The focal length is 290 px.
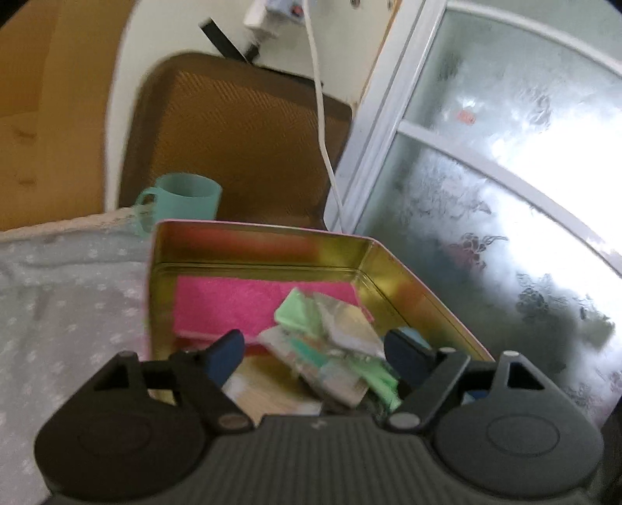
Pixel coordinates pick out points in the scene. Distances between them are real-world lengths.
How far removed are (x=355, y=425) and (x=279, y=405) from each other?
162 millimetres

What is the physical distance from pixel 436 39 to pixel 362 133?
0.241 metres

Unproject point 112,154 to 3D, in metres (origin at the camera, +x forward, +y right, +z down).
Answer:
(0.257, -0.242, -0.132)

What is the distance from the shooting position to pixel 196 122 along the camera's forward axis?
0.949 feet

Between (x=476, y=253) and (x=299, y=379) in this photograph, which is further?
(x=476, y=253)

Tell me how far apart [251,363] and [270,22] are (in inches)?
14.79

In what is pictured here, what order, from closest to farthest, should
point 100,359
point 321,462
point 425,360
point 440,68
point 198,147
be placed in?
point 321,462
point 425,360
point 100,359
point 198,147
point 440,68

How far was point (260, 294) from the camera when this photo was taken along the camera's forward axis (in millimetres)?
313

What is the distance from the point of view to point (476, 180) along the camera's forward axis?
38.4cm

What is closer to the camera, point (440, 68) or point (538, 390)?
point (538, 390)

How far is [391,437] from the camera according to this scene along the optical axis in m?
0.053

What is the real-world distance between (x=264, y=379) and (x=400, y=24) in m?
0.591

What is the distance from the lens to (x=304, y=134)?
41.1 centimetres

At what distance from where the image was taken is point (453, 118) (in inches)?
15.24

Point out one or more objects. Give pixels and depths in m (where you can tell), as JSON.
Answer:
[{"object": "green cloth", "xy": [296, 315], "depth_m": 0.289}, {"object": "grey flowered cloth", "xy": [58, 291]}, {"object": "pink towel", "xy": [241, 299], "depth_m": 0.293}, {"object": "teal mug", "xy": [183, 198], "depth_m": 0.304}, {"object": "frosted glass door", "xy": [505, 175]}, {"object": "pink tin box", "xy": [264, 233], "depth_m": 0.345}]

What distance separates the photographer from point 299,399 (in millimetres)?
213

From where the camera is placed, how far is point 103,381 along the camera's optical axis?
0.217 ft

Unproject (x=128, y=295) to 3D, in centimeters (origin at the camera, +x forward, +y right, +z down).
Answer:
(26.0, -20.3, 3.1)
